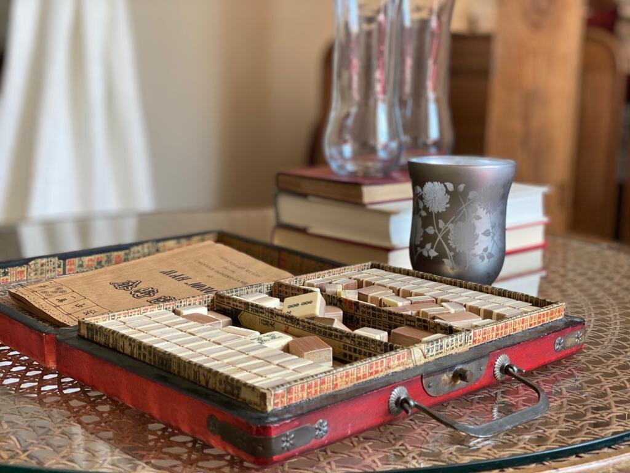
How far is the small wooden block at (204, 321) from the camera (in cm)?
51.5
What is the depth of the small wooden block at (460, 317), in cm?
51.8
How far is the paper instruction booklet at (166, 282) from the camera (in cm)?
67.0
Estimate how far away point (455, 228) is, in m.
0.66
